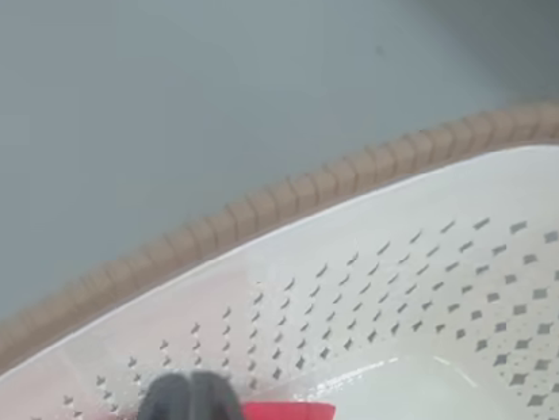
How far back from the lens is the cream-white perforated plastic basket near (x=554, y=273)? 10.2 in
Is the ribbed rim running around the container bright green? No, the ribbed rim is brown or tan, not bright green.
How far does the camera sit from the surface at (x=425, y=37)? 17.0 in
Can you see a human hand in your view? No, there is no human hand in view.
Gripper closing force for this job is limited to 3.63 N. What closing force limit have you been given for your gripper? The gripper's closing force is limited to 3.63 N.
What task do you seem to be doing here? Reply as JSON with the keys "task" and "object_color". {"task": "picking up or placing an object in a basket", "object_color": "red"}
